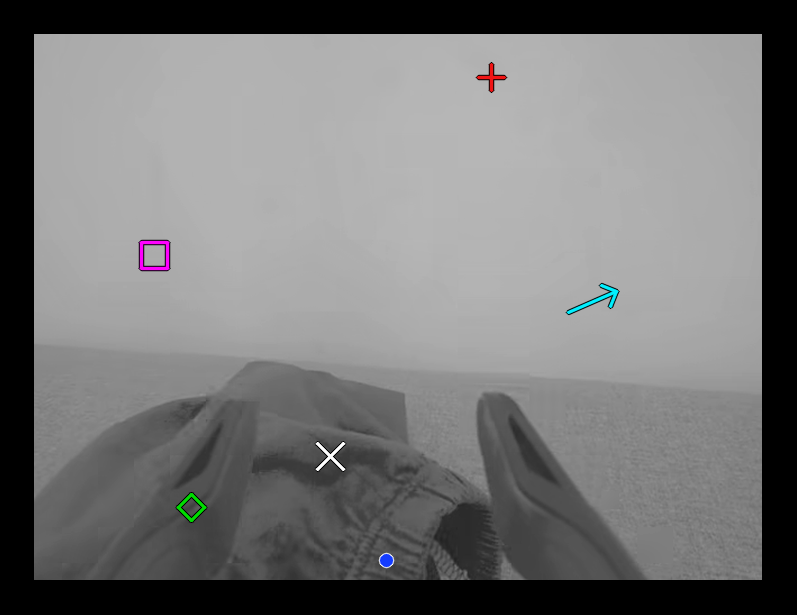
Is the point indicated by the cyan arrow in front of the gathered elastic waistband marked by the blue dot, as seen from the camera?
No
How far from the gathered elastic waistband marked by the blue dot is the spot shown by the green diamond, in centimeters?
7.3 cm
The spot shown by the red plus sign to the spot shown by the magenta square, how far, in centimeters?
37.9 cm
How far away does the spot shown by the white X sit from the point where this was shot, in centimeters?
15.7 cm
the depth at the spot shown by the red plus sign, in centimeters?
46.8 cm
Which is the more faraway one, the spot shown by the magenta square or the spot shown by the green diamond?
The spot shown by the magenta square
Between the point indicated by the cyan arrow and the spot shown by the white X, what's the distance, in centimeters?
40.7 cm
